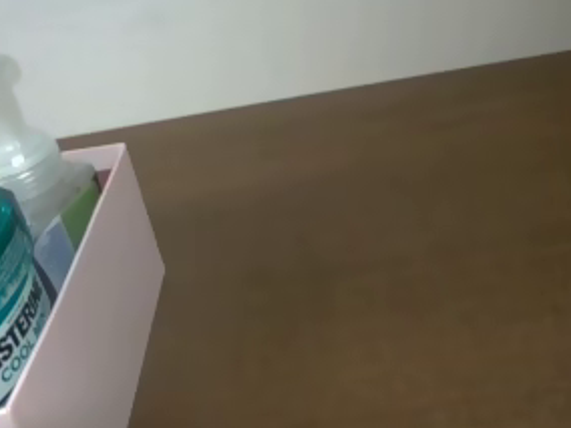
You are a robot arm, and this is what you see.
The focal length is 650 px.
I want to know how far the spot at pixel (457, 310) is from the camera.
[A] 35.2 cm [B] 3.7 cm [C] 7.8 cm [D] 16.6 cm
A
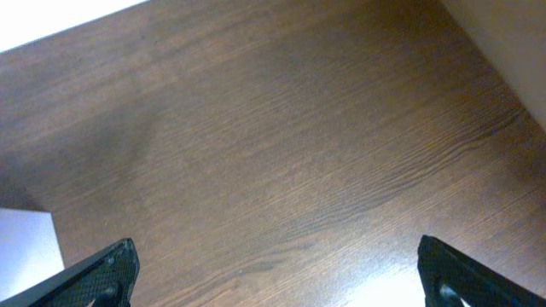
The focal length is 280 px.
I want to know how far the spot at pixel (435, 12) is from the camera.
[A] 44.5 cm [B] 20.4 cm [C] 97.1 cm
A
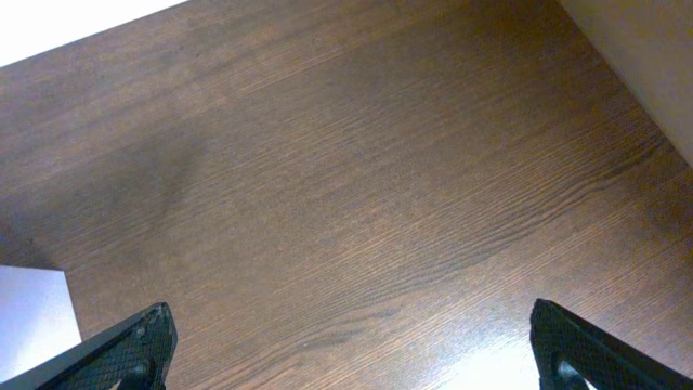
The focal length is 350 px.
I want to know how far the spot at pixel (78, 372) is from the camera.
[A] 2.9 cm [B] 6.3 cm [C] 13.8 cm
B
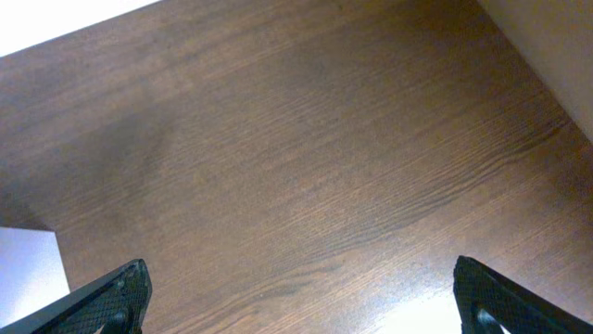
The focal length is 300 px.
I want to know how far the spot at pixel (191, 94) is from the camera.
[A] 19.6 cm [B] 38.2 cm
B
